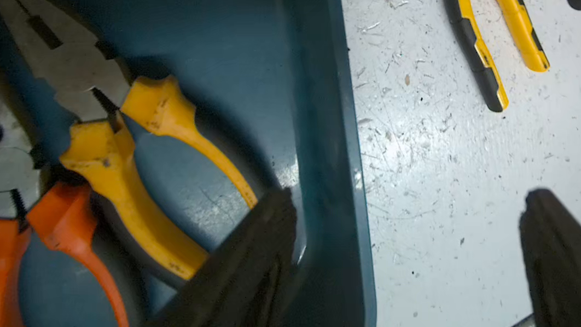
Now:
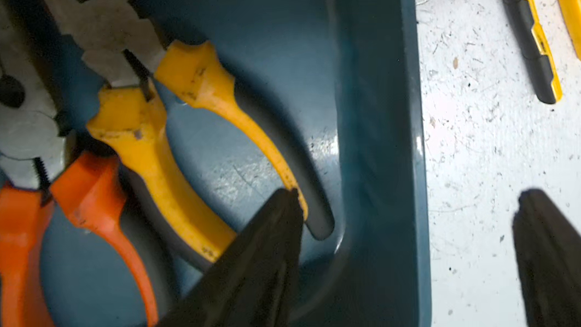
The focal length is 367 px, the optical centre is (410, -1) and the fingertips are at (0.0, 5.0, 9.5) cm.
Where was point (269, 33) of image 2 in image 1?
[228, 65]
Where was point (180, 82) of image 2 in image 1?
[144, 113]
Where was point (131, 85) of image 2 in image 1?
[99, 119]
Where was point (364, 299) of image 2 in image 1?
[324, 303]
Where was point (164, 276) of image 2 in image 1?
[134, 291]
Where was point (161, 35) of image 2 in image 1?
[126, 72]
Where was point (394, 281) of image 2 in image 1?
[346, 283]
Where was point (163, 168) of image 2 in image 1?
[131, 192]
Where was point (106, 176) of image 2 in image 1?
[78, 202]
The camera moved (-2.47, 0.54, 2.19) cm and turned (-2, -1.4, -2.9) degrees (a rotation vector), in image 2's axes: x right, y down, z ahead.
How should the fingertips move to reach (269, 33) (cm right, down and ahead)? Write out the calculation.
In image 1: (228, 65)
Lens distortion: small
With the camera's turn undone = (228, 65) rotated by (2, 1.4, 2.9) degrees = (237, 42)
Parallax in x = 237 − 269 = -32 px
Pixels from centre = 237 − 410 = -173 px
Depth = (focal length × move right − pixels from centre × move ahead) / parallax = (367 × (-2.47) − (-173) × 2.19) / (-32) = (-906.49 − (-378.87)) / (-32) = -527.62 / (-32) = 16.5 cm
Right of the camera = (x − centre x) × depth / focal length = (269 − 410) × 16.5 / 367 = -6.3 cm
Down from the camera = (y − centre y) × depth / focal length = (33 − (-1)) × 16.5 / 367 = 1.5 cm
From the fingertips = (right, down, depth) − fingertips = (-6.3, 1.5, 16.5) − (0.0, 5.0, 9.5) = (-6.3, -3.5, 7.0) cm
Between the fingers? no
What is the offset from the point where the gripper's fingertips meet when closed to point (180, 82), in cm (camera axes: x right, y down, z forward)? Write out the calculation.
In image 1: (144, 113)
Lens distortion: small
With the camera's turn undone = (144, 113) rotated by (2, 1.4, 2.9) degrees = (155, 84)
Parallax in x = 155 − 180 = -25 px
Pixels from centre = 155 − 410 = -255 px
Depth = (focal length × move right − pixels from centre × move ahead) / parallax = (367 × (-2.47) − (-255) × 2.19) / (-25) = (-906.49 − (-558.45)) / (-25) = -348.04 / (-25) = 13.9 cm
Right of the camera ≈ -8.7 cm
Down from the camera ≈ 2.9 cm
From the fingertips = (right, down, depth) − fingertips = (-8.7, 2.9, 13.9) − (0.0, 5.0, 9.5) = (-8.7, -2.1, 4.4) cm
Between the fingers? no
